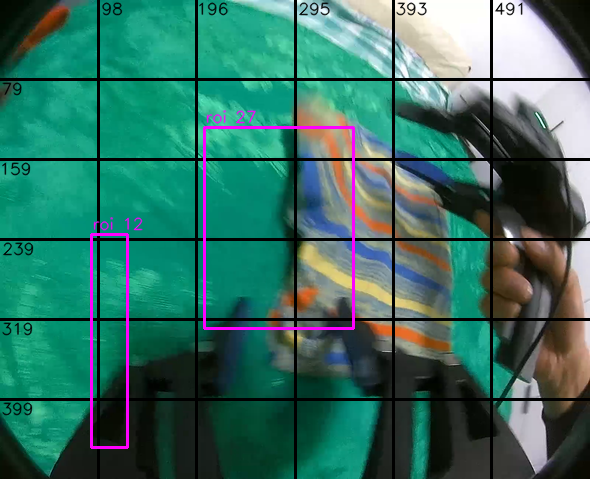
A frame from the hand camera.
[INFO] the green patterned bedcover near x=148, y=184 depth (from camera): 5.3 inches
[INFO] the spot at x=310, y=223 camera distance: 6.6 inches
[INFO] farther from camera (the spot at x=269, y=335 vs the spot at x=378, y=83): the spot at x=378, y=83
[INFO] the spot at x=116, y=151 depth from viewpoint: 5.0 inches
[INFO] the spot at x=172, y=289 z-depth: 4.8 inches
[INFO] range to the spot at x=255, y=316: 5.5 inches
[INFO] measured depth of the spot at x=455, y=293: 10.5 inches
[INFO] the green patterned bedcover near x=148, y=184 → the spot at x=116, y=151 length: 1.8 inches
